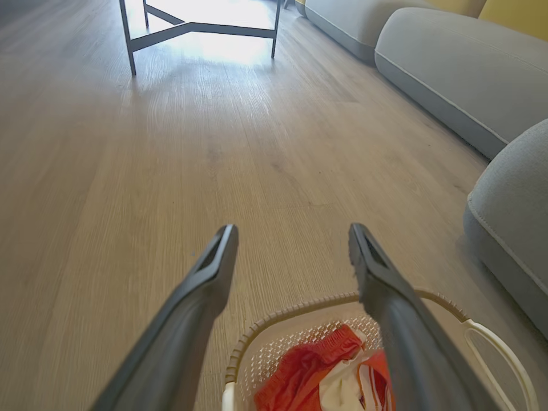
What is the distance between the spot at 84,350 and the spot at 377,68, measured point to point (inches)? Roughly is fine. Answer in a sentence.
The distance of the spot at 84,350 from the spot at 377,68 is about 65 inches.

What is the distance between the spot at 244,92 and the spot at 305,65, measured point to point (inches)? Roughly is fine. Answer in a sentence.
The distance of the spot at 244,92 from the spot at 305,65 is about 21 inches.

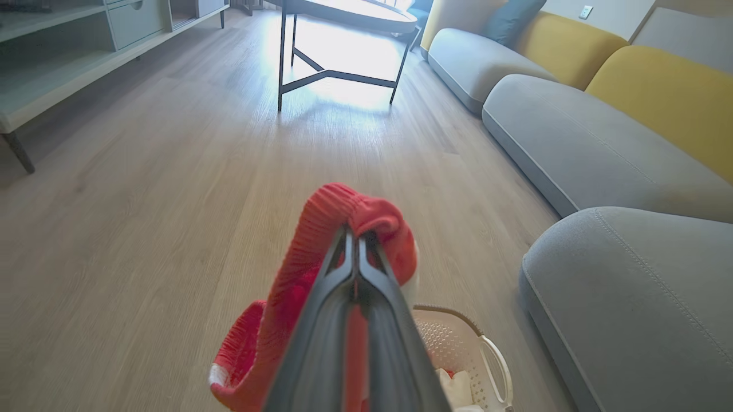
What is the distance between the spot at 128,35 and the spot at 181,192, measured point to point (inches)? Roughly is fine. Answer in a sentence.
The distance of the spot at 128,35 from the spot at 181,192 is about 31 inches.

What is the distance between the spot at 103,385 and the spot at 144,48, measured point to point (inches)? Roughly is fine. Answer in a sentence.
The distance of the spot at 103,385 from the spot at 144,48 is about 51 inches.

